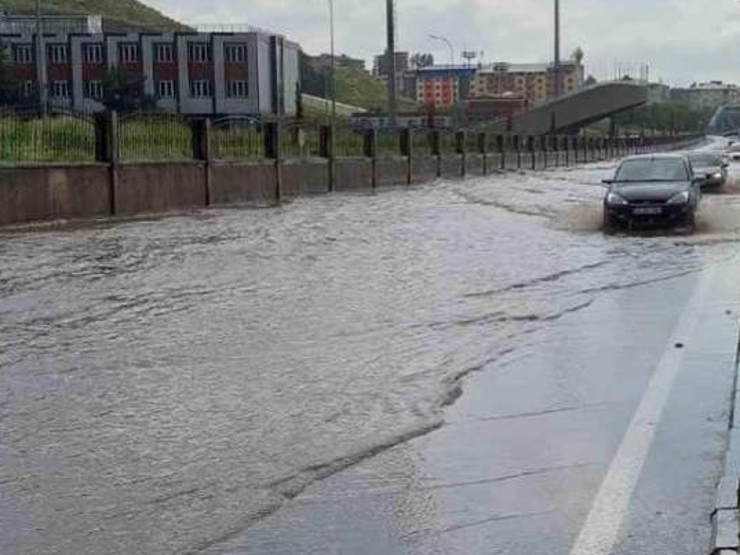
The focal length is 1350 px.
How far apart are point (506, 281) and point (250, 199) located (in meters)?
20.3

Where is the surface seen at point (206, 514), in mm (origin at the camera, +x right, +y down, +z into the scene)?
(-775, 1126, 6474)

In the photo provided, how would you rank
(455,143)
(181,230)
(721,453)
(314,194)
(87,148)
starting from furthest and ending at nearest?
(455,143) → (314,194) → (87,148) → (181,230) → (721,453)

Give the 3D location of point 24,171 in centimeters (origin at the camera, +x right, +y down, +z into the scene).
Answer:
(-651, -200, 2608)

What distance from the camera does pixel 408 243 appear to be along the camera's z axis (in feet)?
73.9

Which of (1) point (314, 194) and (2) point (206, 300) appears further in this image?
(1) point (314, 194)

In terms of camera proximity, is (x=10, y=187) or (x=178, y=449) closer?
(x=178, y=449)

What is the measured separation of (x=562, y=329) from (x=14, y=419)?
18.2 feet

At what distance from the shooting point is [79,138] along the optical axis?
28.8 m

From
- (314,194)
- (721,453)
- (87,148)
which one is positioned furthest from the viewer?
(314,194)

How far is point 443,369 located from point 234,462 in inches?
124

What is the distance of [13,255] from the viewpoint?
19538mm

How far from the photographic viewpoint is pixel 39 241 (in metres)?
22.0

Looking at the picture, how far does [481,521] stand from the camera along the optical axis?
6.29 m

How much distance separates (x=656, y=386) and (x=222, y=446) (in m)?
3.34

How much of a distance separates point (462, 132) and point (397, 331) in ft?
162

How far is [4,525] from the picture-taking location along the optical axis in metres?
6.33

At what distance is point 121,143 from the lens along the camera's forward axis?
29.9m

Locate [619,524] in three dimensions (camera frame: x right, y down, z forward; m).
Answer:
(1.16, 1.15, 6.20)

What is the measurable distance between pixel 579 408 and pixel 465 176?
4952 centimetres

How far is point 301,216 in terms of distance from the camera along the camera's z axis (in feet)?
96.2

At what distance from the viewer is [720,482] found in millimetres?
6650

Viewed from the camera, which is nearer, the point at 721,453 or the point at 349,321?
the point at 721,453
